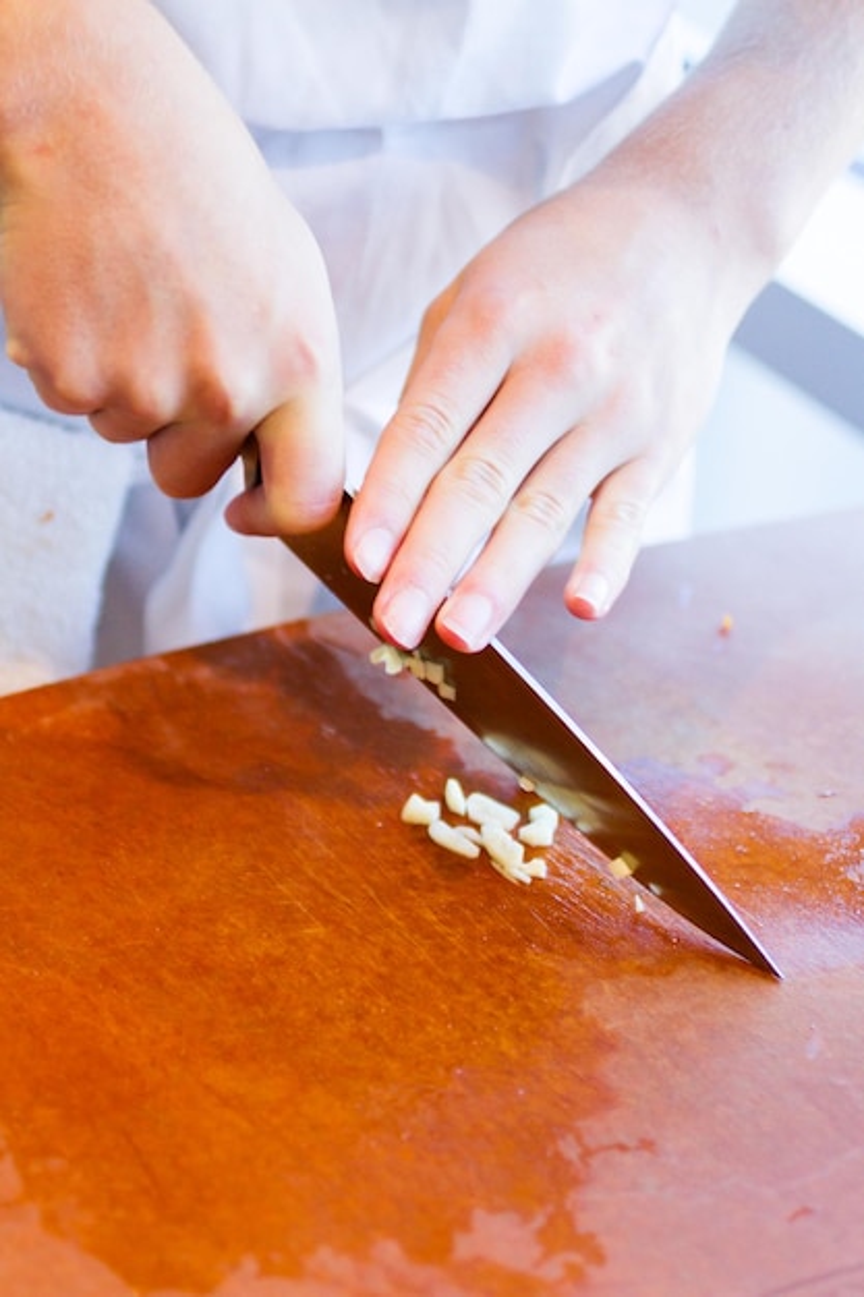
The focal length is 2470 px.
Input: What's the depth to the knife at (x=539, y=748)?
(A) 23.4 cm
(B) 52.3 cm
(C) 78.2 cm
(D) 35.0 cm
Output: (C) 78.2 cm
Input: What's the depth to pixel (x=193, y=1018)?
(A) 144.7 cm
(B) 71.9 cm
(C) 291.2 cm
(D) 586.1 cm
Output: (B) 71.9 cm
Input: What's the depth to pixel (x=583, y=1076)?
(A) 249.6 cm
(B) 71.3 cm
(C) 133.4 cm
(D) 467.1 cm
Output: (B) 71.3 cm
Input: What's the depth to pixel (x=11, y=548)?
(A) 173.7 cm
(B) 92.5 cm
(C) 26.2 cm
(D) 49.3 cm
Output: (B) 92.5 cm
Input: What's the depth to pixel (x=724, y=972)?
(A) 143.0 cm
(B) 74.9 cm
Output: (B) 74.9 cm
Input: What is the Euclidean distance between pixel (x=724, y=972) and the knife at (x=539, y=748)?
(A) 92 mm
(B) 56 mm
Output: (A) 92 mm
